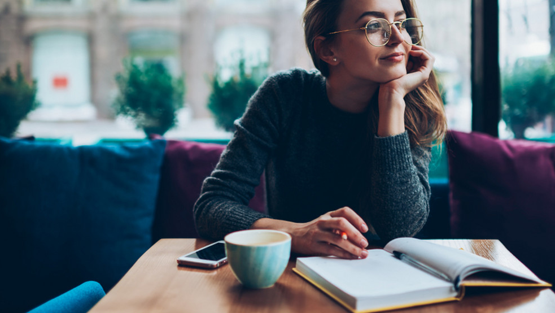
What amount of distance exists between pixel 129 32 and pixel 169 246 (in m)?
2.78

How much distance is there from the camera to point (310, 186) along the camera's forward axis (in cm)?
129

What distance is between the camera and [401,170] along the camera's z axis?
1084 millimetres

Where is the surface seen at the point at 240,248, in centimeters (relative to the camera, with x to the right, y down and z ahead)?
(-6, 14, 66)

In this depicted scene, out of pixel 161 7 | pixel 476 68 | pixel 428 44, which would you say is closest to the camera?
pixel 428 44

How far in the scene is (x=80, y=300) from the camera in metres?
0.82

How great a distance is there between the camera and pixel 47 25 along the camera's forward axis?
11.1 feet

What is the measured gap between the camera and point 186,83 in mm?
2585

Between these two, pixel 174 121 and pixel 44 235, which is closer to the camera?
pixel 44 235

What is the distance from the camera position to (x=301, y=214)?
1.30 meters

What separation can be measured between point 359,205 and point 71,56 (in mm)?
2969

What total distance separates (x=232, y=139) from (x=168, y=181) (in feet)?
1.76

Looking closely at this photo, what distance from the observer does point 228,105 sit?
95.7 inches

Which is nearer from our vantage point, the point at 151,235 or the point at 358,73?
the point at 358,73

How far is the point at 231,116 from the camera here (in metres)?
2.43

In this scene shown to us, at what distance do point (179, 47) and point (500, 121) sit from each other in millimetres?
2247

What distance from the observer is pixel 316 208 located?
1.29 meters

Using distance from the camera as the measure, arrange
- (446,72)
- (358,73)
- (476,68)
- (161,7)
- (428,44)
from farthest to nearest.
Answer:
1. (161,7)
2. (446,72)
3. (476,68)
4. (428,44)
5. (358,73)

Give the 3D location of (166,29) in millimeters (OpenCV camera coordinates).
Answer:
(-862, -986, 3273)

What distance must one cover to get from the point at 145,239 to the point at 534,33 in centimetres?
216

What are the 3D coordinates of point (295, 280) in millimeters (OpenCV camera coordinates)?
(31, 216, 738)

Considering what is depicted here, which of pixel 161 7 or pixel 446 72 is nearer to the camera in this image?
pixel 446 72

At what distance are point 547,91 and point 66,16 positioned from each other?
342 cm
